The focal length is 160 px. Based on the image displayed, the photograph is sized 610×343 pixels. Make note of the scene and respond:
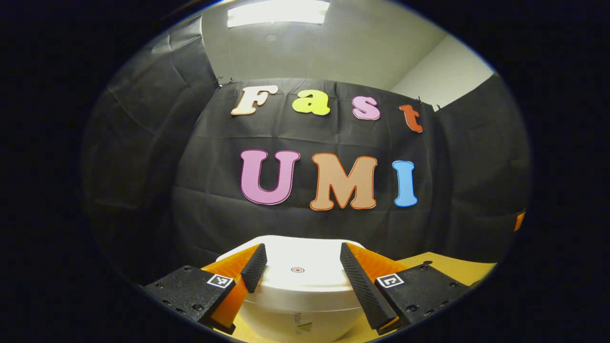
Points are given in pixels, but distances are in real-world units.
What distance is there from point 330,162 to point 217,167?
1.852 ft

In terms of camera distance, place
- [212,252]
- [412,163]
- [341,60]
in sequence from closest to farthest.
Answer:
[212,252] → [412,163] → [341,60]

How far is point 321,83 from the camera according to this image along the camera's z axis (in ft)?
2.847

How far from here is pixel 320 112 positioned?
0.775m

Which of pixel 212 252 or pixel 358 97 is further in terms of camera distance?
pixel 358 97

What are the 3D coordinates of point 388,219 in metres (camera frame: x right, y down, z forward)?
(0.427, 0.271, 0.654)

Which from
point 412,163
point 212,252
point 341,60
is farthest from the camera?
point 341,60

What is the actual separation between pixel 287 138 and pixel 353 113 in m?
0.427

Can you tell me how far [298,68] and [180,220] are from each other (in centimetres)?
226.7

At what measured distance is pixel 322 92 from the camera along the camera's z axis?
83.2 centimetres

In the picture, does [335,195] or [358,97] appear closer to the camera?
[335,195]

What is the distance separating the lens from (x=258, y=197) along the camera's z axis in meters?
0.666

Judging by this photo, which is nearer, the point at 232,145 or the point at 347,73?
the point at 232,145

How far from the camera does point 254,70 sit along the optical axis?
1598 mm

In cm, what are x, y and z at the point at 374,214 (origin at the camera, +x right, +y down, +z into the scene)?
(34.4, 23.2, 66.3)

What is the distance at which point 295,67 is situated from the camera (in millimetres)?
1602

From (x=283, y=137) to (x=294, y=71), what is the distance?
170.9 cm

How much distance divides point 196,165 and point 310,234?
70.8 centimetres

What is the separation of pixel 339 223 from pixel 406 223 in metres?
0.392

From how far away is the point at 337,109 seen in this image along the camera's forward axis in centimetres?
78.8

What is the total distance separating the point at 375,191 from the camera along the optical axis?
687 mm

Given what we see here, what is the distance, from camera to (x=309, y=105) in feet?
2.581

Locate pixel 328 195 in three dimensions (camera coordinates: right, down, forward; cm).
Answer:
(10.6, 11.5, 66.9)
